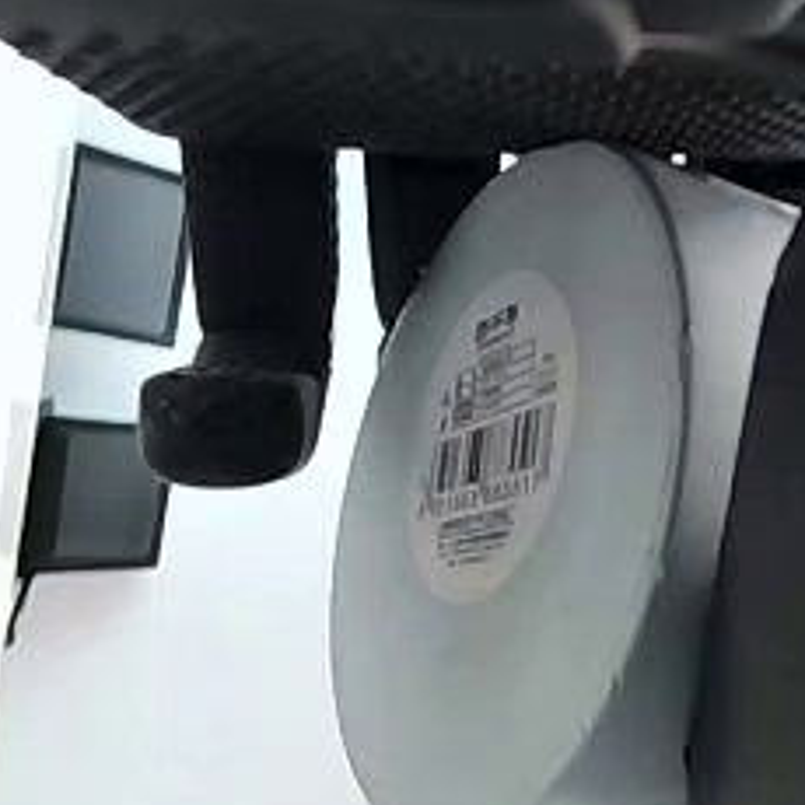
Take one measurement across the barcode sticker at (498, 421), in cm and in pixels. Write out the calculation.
Actual span ≈ 3.0 cm
Edge pixels: (473, 600), (520, 274)
Span in the image = √((520 − 473)² + (600 − 274)²) = 329 px
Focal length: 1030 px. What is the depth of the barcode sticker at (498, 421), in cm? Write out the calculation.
Distance = focal length × actual span / span in the image = 1030 × 3.0 / 329 = 9.4 cm
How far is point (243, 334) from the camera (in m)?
0.14
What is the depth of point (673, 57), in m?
0.07
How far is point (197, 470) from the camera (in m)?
0.13
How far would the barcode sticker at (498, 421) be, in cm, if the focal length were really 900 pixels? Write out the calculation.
Distance = focal length × actual span / span in the image = 900 × 3.0 / 329 = 8.2 cm
